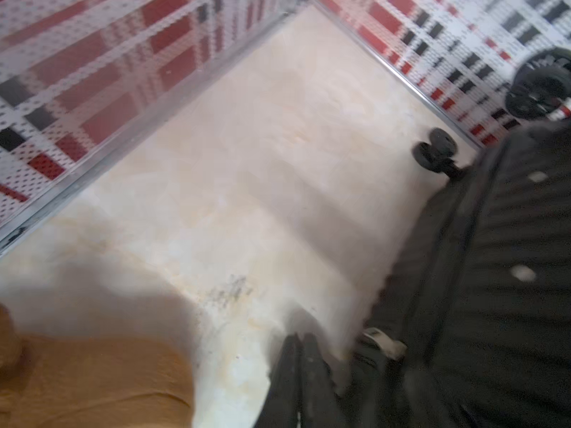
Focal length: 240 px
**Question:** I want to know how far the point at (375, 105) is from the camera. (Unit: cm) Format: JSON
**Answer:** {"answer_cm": 40.3}

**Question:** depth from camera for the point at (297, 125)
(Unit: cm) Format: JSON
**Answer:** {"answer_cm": 34.7}

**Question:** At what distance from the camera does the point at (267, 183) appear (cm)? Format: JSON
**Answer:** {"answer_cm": 31.0}

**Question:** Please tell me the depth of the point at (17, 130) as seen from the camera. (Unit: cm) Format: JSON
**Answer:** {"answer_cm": 22.2}

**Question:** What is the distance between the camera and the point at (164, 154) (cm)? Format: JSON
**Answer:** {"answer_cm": 28.8}

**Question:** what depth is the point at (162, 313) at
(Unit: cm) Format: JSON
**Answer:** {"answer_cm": 24.3}

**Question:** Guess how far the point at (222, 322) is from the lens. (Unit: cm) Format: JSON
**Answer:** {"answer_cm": 25.5}

